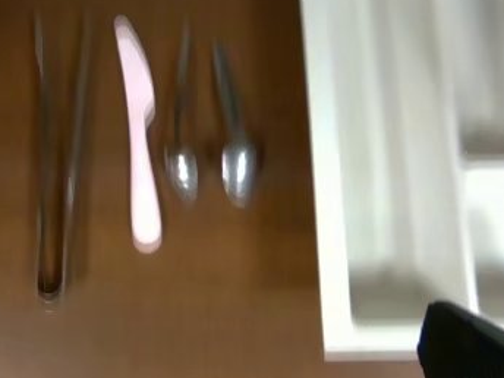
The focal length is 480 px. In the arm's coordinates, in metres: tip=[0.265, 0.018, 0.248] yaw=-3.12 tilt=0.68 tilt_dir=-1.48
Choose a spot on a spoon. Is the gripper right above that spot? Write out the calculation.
Spoon: at (238, 158)
Spot straight below the gripper: (218, 284)
Offset right in the image ≈ 0.015 m
Offset up in the image ≈ 0.092 m
Image right, in the arm's axes = (cos(yaw), sin(yaw)) = (cos(-3.12), sin(-3.12)) = (-1.000, -0.022)
Image up, in the arm's axes = (-sin(yaw), cos(yaw)) = (0.022, -1.000)
Move = offset right · image right + offset up · image up = 0.015 · (-1.000, -0.022) + 0.092 · (0.022, -1.000) = (-0.013, -0.092) m
New position = tip + move = (0.265, 0.018) + (-0.013, -0.092) = (0.252, -0.074) m
Distance to move = √((-0.013)² + (-0.092)²) = 0.093 m
Lined up (within 0.02 m)? 0.093 ≥ 0.02, so no
